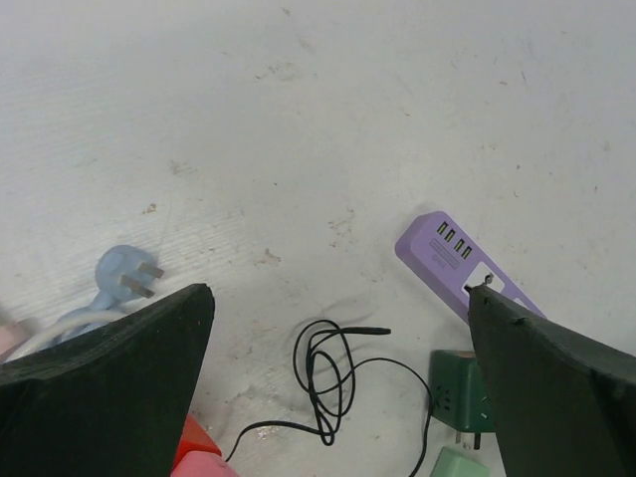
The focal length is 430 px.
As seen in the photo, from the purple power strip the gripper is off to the left.
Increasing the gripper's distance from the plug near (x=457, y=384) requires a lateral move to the left.
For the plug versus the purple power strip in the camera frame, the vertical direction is down.
